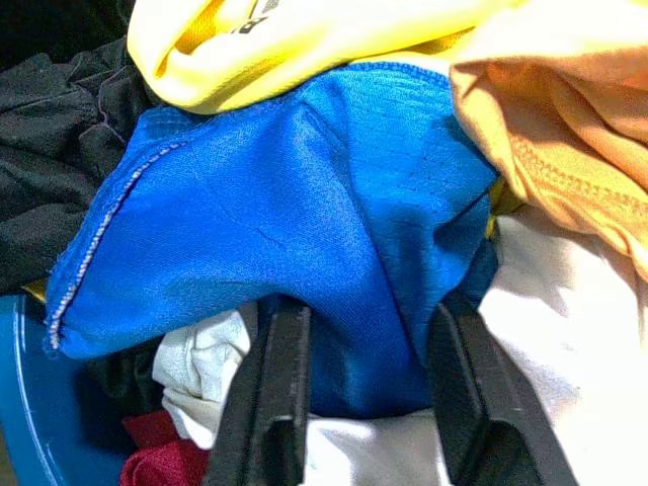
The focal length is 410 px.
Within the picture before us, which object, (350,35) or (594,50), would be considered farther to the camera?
(350,35)

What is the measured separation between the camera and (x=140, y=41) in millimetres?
139

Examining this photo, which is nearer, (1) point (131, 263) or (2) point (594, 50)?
(2) point (594, 50)

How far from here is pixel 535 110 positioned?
0.322 feet

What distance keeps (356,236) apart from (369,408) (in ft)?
0.162

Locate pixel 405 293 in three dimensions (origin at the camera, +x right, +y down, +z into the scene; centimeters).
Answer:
(1.9, 1.3, 9.8)

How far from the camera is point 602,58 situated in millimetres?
74

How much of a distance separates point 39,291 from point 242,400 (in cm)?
14.6

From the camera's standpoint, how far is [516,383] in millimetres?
75

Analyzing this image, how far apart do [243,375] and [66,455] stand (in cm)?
12.9

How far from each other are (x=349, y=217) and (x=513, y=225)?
4.9cm

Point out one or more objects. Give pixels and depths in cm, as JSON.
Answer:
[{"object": "yellow garment", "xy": [304, 41], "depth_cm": 12.4}, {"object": "blue garment", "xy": [304, 224], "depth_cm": 10.1}]

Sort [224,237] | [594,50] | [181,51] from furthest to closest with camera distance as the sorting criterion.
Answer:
1. [181,51]
2. [224,237]
3. [594,50]

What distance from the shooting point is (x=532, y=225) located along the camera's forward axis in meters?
0.112

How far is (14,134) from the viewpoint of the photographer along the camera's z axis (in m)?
0.153

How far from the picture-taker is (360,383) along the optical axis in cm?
10.5

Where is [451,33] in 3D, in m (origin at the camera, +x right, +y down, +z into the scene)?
(0.036, -0.059, 0.120)

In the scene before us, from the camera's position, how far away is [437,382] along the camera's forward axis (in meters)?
0.089
